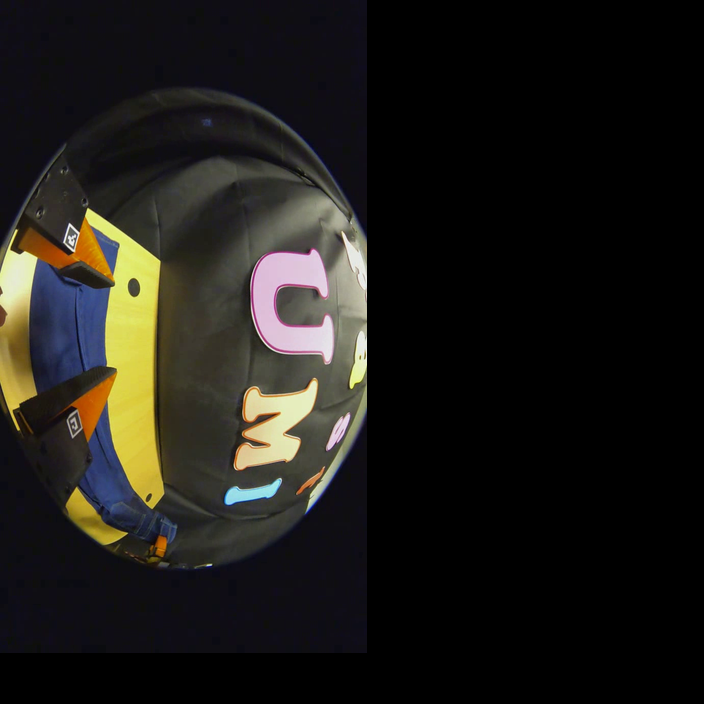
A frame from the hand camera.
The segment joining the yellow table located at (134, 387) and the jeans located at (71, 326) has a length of 27.1 cm.
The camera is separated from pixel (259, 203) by 33.8 cm.
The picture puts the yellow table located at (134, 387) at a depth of 43.2 cm.
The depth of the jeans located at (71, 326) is 24.5 cm.
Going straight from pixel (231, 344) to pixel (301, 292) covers 26.2 cm.
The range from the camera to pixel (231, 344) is 40.3 cm.
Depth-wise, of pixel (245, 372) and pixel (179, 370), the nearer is pixel (245, 372).
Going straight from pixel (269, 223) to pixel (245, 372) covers 43.0 cm.
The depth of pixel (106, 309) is 34.1 cm.
